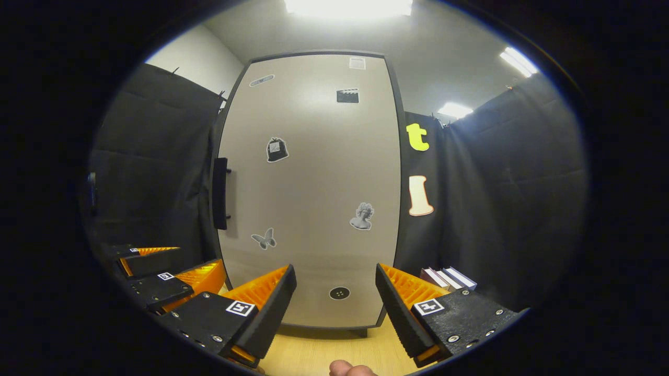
Prompt: Looking at this photo, is point (230, 294) farther from the camera than point (350, 301)? Write 1 for yes and 0 for no.
Response: 0

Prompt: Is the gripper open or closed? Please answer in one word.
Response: Open

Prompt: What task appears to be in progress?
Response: Apparently approaching a panel with a handle

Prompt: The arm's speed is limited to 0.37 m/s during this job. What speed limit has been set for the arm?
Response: 0.37 m/s

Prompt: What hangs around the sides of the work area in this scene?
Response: Dark curtains or fabric panels

Prompt: If I'm looking through this camera, how far away is point (216, 106) (m)? Round it.
Response: 1.01 m

Prompt: What distance is point (365, 184) from the camera at (m)? Round it.
Response: 0.29 m

Prompt: Nearer to camera: the tall pale cabinet @ (313, 183), or point (441, 177)?
Response: the tall pale cabinet @ (313, 183)

